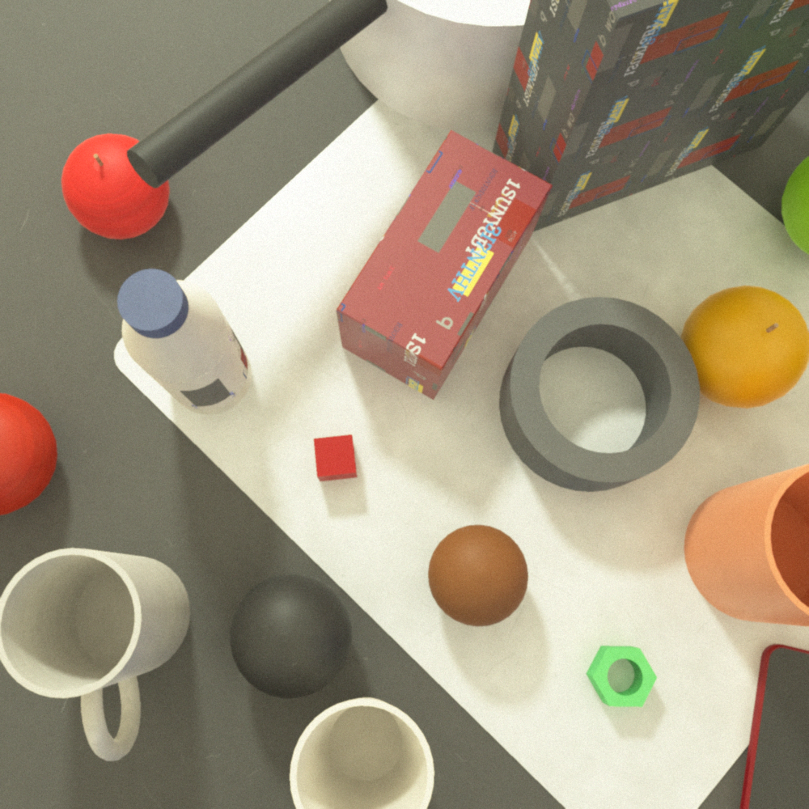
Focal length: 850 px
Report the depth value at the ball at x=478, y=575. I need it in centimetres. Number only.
45.6

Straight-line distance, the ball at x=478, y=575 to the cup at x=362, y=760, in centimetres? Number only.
13.1

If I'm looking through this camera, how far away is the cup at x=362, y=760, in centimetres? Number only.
48.5

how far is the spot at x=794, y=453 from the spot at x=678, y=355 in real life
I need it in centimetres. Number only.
11.1

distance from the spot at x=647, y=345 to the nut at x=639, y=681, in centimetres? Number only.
19.4

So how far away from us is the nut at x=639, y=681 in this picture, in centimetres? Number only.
49.0

